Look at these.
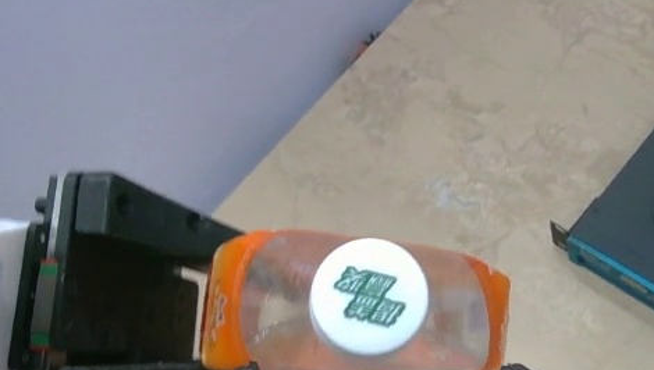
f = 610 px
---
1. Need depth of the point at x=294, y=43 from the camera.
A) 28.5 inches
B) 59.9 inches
A)
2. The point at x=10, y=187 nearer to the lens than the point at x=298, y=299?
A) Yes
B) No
B)
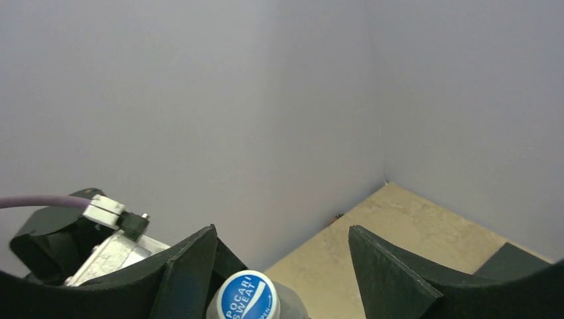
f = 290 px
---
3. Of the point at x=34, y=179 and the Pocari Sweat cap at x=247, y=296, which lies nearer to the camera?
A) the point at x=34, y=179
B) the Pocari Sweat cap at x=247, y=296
B)
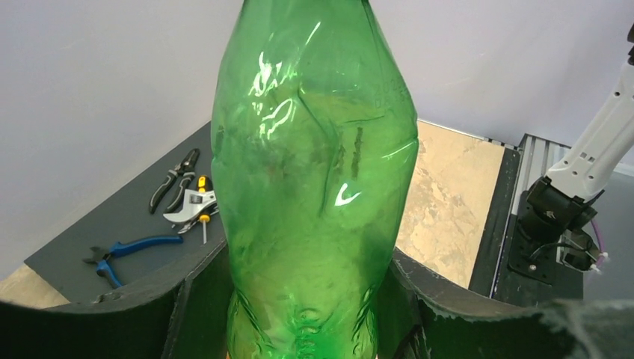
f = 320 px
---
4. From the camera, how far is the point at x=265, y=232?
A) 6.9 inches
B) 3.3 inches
B)
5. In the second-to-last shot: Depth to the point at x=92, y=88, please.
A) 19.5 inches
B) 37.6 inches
A)
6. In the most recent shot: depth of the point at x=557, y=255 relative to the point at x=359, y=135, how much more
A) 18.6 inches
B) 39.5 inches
A)
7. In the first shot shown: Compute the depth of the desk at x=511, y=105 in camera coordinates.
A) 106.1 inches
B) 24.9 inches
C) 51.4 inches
B)
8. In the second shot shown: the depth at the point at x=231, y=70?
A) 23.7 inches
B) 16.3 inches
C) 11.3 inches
A)
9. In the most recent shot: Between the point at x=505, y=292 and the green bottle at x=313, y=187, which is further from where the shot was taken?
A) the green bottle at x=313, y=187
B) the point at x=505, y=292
B)
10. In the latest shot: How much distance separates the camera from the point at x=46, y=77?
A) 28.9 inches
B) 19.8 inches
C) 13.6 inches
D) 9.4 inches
B)
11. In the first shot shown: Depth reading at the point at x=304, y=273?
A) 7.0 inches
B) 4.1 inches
A)
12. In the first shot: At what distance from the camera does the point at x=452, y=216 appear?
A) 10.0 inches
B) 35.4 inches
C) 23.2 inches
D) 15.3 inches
C)
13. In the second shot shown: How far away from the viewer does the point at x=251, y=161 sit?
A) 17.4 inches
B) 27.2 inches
B)
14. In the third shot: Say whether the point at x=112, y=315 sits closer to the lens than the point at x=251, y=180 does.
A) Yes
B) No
A)
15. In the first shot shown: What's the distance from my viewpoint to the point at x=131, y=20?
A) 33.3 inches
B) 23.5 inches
B)
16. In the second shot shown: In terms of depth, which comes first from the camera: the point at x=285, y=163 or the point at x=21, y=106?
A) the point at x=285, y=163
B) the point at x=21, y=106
B)
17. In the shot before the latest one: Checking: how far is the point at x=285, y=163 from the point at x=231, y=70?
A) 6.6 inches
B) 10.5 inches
B)
